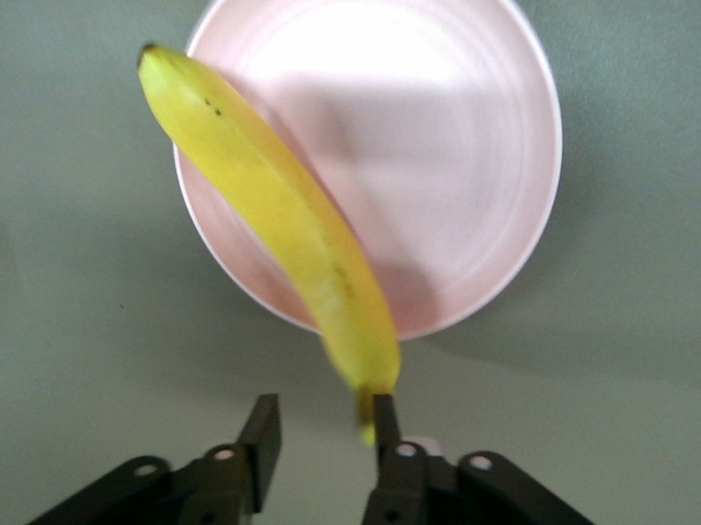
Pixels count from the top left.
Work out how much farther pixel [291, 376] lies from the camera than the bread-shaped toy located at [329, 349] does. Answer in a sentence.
I can't spot any bread-shaped toy.
depth from camera for the banana located at [280, 209]
Tell me briefly.
Around 177 mm.
At which pixel can you see a pink plate, and how far away, in millimeters?
[460, 165], 209 mm
